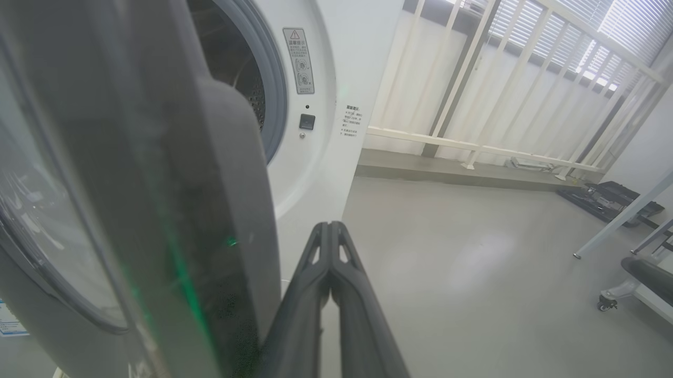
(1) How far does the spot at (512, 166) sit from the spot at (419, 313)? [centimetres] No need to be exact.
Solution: They're about 141 cm apart.
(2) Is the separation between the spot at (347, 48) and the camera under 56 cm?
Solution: Yes
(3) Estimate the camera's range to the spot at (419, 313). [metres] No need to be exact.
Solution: Approximately 0.67 m.
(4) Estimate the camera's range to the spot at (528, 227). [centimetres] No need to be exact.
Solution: 123 cm or so.
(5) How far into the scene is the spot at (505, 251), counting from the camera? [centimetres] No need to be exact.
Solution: Depth: 101 cm.
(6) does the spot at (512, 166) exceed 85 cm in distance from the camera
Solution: Yes
